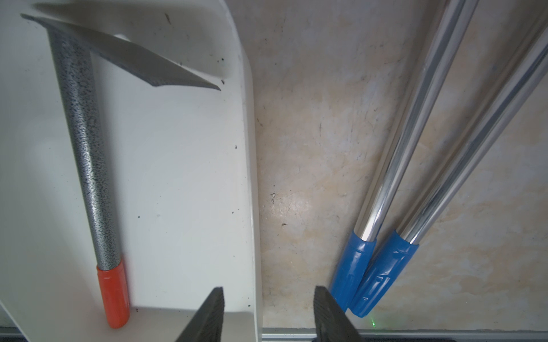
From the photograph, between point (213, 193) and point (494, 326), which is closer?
point (213, 193)

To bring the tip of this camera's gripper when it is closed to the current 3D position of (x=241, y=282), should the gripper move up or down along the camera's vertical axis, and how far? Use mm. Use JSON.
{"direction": "down", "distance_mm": 77}

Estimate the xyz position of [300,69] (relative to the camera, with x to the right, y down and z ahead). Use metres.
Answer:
(0.025, -0.087, 0.164)

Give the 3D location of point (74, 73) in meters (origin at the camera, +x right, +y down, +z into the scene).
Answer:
(-0.143, -0.072, 0.140)

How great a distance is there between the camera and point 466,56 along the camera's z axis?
0.505 ft

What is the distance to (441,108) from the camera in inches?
6.65

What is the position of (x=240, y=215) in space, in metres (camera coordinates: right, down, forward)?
(-0.034, 0.038, 0.215)

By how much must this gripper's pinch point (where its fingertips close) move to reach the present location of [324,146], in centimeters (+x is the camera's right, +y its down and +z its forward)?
(5.1, -8.0, 9.2)

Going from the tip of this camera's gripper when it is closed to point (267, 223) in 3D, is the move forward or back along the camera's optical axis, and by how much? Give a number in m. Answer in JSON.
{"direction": "forward", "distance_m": 0.126}

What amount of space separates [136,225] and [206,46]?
19.1 centimetres

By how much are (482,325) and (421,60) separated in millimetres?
334

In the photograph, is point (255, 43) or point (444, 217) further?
point (444, 217)

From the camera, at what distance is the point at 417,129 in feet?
0.507

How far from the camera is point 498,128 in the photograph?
150 mm

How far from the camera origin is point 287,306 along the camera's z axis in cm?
26.8

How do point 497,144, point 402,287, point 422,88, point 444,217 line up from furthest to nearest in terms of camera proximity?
point 402,287 → point 444,217 → point 497,144 → point 422,88

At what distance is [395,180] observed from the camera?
0.171 meters

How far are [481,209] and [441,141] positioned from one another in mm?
88

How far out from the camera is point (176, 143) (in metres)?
0.183

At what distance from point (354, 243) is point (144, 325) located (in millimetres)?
292

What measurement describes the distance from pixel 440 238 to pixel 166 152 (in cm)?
30.4

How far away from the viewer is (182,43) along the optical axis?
155 millimetres

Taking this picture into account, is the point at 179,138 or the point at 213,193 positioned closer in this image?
the point at 179,138

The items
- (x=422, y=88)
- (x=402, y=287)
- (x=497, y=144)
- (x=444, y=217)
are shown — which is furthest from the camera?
(x=402, y=287)

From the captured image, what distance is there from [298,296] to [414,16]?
0.296 m

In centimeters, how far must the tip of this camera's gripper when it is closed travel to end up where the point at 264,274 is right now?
16.7

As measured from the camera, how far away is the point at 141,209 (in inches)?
8.33
